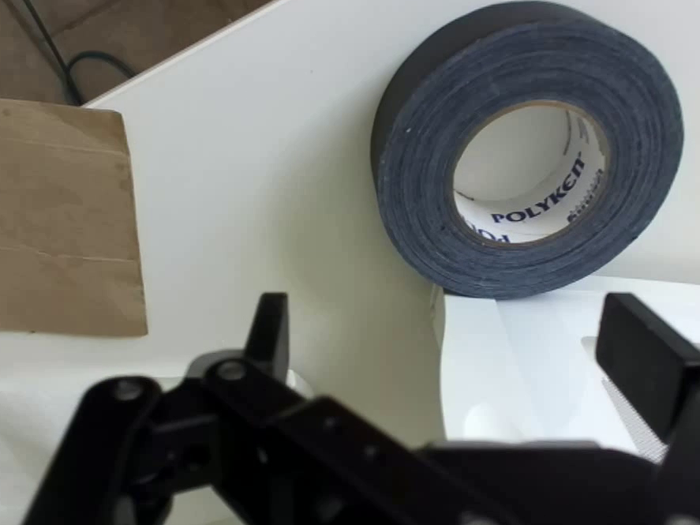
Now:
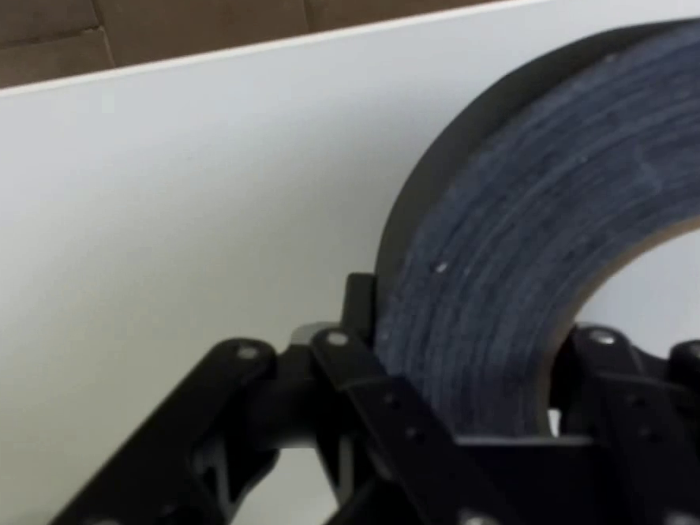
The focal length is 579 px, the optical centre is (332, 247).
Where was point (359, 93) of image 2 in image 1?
out of view
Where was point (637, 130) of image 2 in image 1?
moved
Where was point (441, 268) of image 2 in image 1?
moved
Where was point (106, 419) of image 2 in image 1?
hidden
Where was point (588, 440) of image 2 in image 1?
on the gripper
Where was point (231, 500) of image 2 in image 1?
on the gripper
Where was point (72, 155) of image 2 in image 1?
out of view
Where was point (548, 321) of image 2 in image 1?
on the gripper
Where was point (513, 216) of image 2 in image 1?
moved
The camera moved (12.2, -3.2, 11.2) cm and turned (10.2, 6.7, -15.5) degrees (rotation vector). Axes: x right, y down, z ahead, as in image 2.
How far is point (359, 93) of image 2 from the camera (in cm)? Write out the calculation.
Same point in image 1: out of view, so can't triangulate
Depth ≈ 19.6 cm
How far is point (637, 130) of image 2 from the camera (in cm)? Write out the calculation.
Same point in image 1: it moved, so can't triangulate
Depth ≈ 10.5 cm
